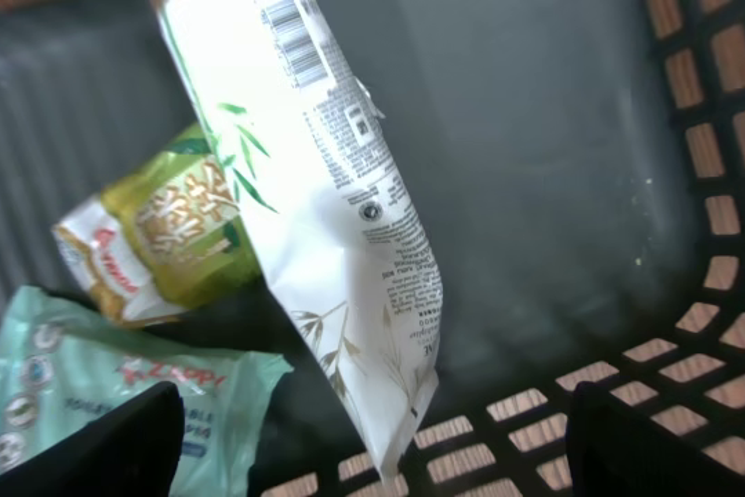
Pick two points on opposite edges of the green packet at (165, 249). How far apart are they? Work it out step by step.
Physical size ≈ 5.9 cm
Edges: (123, 178), (199, 305)
Size in pixels = sqrt((199 - 123)^2 + (305 - 178)^2) = 148 px
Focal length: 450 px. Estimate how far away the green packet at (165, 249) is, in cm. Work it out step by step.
Depth = focal length * physical size / size in pixels = 450 * 5.9 / 148 = 17.9 cm
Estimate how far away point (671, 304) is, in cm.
22.4
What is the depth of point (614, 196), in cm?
23.1
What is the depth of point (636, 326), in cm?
22.5
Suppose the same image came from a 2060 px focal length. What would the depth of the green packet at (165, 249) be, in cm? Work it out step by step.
Depth = focal length * physical size / size in pixels = 2060 * 5.9 / 148 = 82.1 cm
